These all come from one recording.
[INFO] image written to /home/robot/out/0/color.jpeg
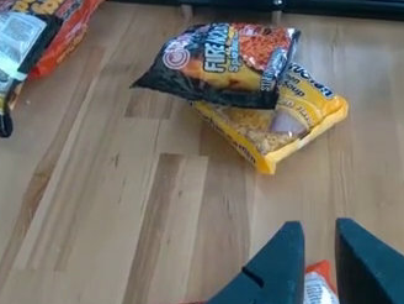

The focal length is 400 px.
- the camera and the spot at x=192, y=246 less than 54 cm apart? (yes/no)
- Yes.
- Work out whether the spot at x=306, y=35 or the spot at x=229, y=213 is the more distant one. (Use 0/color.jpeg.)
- The spot at x=306, y=35.
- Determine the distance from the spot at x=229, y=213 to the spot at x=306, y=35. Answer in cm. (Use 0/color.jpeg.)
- 24.7 cm.
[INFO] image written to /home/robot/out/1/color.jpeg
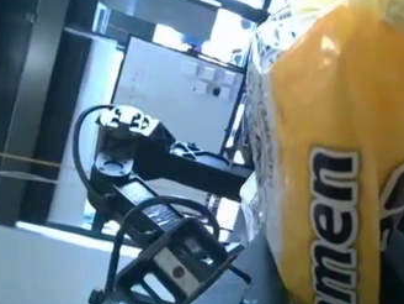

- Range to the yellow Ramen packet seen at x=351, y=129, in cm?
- 5.7 cm.
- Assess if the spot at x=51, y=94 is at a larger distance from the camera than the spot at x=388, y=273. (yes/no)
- Yes.
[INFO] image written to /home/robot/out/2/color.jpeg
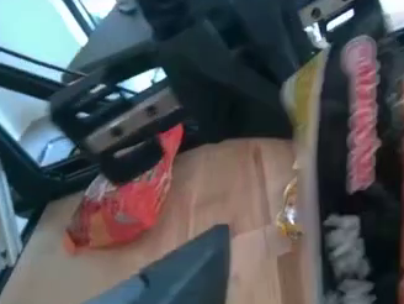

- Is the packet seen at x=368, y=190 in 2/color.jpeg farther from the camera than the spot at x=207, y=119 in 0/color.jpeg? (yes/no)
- No.
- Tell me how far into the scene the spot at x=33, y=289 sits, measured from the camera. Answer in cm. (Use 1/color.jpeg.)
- 304.9 cm.
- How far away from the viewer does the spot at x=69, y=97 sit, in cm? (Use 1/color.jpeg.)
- 318.9 cm.
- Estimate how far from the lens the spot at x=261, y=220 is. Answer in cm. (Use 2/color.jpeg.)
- 37.9 cm.
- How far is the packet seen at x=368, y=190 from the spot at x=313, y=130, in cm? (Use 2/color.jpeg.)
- 2.6 cm.
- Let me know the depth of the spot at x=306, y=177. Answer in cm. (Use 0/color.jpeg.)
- 34.4 cm.
